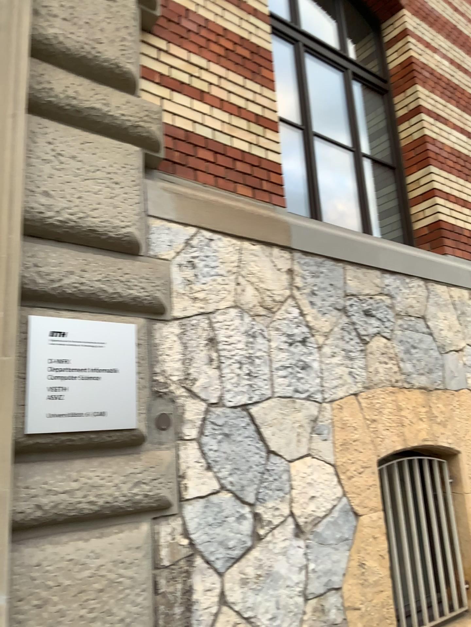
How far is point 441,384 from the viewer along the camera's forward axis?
3486mm

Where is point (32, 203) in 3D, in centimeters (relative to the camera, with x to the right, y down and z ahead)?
(-74, -38, 191)

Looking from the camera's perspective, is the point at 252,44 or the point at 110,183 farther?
the point at 252,44

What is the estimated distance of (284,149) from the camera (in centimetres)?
335

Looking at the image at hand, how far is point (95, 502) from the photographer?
5.94 ft

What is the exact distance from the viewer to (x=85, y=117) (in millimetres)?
2172

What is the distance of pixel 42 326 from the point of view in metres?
1.80

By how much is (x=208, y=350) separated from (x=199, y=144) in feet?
3.75

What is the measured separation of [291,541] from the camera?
240 cm

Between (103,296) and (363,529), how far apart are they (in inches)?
71.1

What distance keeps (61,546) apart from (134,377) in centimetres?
62

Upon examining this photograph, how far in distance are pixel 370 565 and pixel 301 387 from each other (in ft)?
3.22

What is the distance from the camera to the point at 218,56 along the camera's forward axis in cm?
303

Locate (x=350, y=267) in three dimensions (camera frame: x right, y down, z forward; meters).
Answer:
(0.71, -0.24, 3.17)

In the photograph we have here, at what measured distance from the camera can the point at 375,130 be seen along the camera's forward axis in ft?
15.0

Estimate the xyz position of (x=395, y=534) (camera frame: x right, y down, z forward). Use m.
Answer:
(0.92, 1.30, 2.97)

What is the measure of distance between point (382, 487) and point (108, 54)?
267cm

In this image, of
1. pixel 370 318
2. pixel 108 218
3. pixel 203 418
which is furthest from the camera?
pixel 370 318

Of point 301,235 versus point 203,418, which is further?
point 301,235

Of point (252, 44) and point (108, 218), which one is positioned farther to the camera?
point (252, 44)

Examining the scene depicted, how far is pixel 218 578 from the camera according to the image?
212cm

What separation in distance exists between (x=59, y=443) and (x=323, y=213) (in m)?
2.78

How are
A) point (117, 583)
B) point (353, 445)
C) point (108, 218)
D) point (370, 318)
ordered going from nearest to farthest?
1. point (117, 583)
2. point (108, 218)
3. point (353, 445)
4. point (370, 318)
